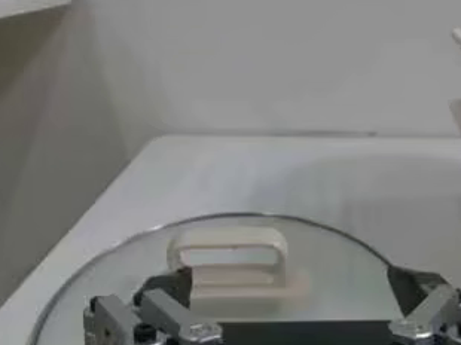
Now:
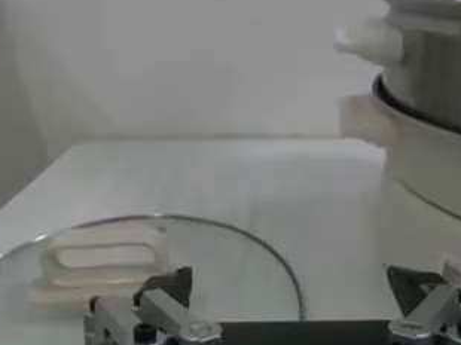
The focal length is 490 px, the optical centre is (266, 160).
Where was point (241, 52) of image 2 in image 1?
[323, 49]
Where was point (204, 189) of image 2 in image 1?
[292, 187]
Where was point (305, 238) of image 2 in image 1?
[405, 241]
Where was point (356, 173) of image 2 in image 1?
[444, 174]
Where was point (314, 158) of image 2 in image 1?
[397, 157]
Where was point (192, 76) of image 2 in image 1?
[273, 73]
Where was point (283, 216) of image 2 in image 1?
[378, 217]
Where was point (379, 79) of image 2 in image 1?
out of view
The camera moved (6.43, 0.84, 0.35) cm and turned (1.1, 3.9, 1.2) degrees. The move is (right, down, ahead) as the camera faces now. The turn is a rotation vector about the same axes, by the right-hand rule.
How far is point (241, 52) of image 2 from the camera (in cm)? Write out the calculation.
Match in image 1: (323, 49)
Lens distortion: small
With the camera's turn undone = (323, 49) rotated by (-1.1, -3.9, -1.2) degrees = (287, 59)
Disparity in x = 287 - 241 = 46 px
Pixels from centre = 287 - 266 = 21 px
Depth = (focal length * move right - pixels from centre * move ahead) / disparity = (490 * 6.43 - 21 * 0.35) / 46 = (3150.7 - 7.35) / 46 = 3143.35 / 46 = 68.3 cm
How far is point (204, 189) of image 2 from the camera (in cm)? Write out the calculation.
Match in image 1: (292, 187)
Lens distortion: small
With the camera's turn undone = (292, 187) rotated by (-1.1, -3.9, -1.2) degrees = (259, 196)
Disparity in x = 259 - 204 = 55 px
Pixels from centre = 259 - 266 = -7 px
Depth = (focal length * move right - pixels from centre * move ahead) / disparity = (490 * 6.43 - (-7) * 0.35) / 55 = (3150.7 - (-2.45)) / 55 = 3153.15 / 55 = 57.3 cm
